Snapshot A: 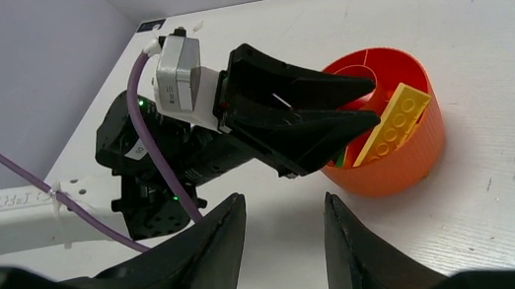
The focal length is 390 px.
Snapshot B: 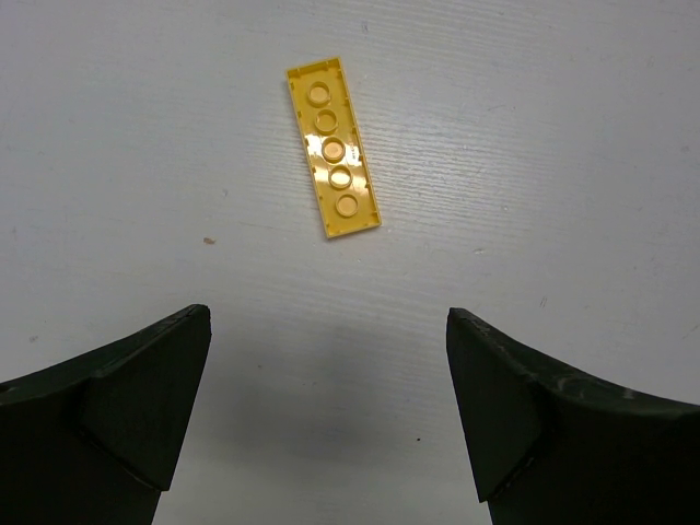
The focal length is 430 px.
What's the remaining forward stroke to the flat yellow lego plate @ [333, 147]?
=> 0.121m.
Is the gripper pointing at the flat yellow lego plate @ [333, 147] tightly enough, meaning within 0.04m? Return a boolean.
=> True
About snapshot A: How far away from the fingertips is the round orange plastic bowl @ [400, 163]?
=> 0.239m.
